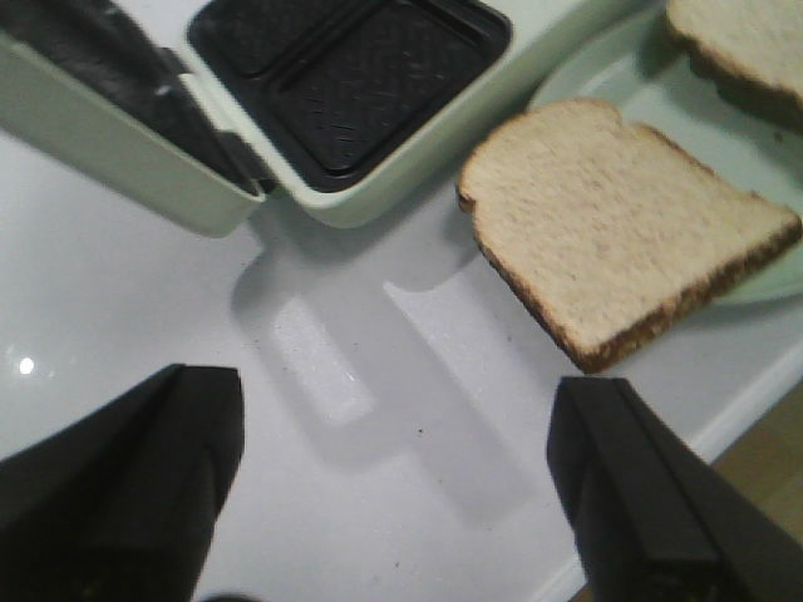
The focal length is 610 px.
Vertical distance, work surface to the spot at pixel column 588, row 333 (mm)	38
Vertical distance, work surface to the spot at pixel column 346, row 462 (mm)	0
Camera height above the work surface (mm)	281
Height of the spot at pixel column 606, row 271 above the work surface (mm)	36
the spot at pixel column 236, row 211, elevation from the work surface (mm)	102
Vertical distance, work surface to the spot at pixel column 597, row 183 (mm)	30
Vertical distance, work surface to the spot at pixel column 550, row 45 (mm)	40
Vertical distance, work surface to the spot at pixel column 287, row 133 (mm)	56
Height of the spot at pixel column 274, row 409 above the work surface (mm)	0
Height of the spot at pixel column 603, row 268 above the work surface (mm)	36
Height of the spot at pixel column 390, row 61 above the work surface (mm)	53
